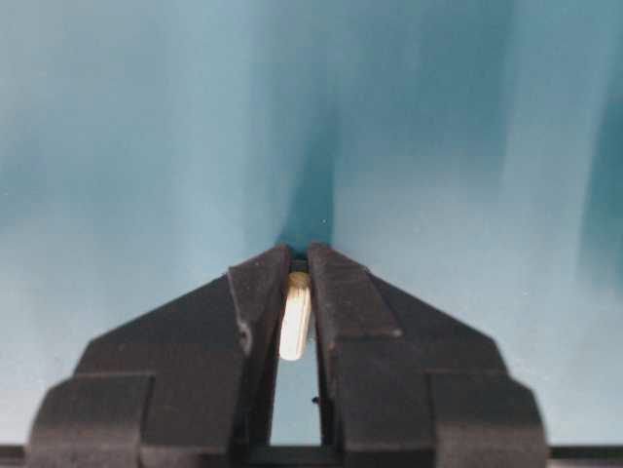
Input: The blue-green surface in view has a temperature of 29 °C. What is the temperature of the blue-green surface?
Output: 29 °C
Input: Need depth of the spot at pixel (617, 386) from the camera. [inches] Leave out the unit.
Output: 7.7
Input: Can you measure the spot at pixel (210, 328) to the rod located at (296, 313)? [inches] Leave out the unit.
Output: 3.1
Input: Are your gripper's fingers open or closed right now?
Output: Nearly closed
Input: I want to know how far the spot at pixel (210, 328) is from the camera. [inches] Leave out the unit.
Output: 3.8
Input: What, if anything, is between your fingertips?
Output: A small, pale, rod-like object
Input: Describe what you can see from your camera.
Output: Two dark, blocky gripper fingers reach up from the bottom of the view. A small, pale, elongated object is visible between them. Behind them is a smooth, mostly plain blue-green surface with soft shadows and lighter areas.
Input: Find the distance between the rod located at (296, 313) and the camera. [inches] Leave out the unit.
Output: 6.9
